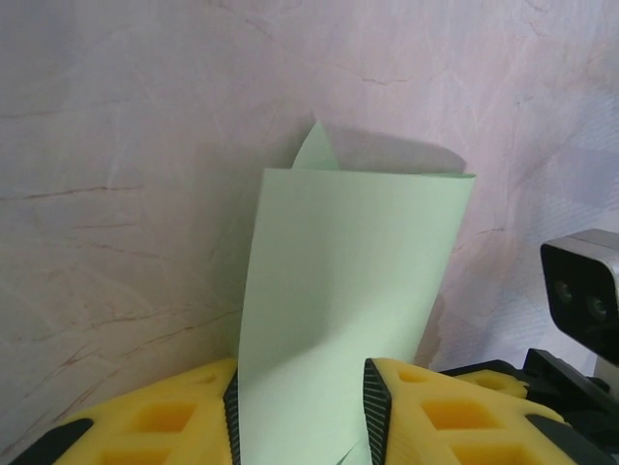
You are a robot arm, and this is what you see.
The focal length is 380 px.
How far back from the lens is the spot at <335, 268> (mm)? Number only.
103

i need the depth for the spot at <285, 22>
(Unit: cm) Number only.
7.3

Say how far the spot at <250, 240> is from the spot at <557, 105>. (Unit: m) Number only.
0.158

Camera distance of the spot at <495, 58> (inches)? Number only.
4.8

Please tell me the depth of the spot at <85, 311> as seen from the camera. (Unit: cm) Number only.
6.8

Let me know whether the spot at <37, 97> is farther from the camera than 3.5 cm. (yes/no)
Yes.

